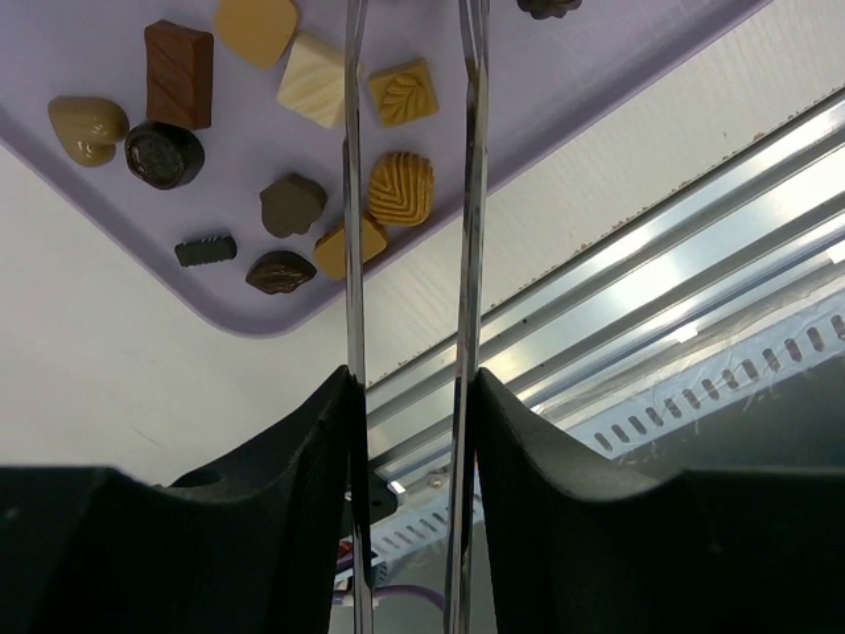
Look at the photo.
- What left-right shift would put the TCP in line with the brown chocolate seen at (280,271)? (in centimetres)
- Left: 6.2 centimetres
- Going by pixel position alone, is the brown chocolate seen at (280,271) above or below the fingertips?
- Above
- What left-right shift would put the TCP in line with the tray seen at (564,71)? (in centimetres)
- Right: 5.9 centimetres
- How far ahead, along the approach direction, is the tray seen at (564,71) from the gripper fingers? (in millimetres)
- 119 millimetres
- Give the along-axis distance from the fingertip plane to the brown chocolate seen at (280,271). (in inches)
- 3.5 inches
